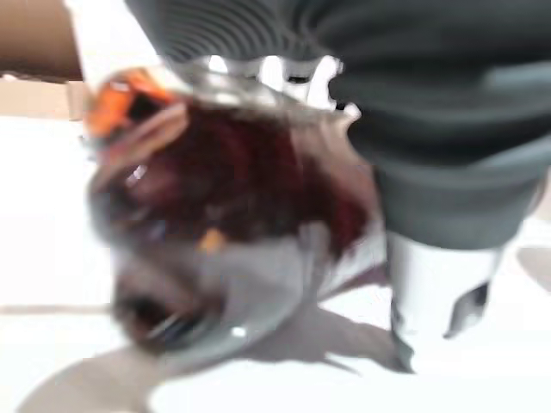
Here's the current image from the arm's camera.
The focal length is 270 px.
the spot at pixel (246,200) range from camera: 7.0 centimetres
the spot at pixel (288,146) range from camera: 8.0 centimetres
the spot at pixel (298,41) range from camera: 7.3 centimetres
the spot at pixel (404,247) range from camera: 7.4 centimetres
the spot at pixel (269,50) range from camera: 7.8 centimetres
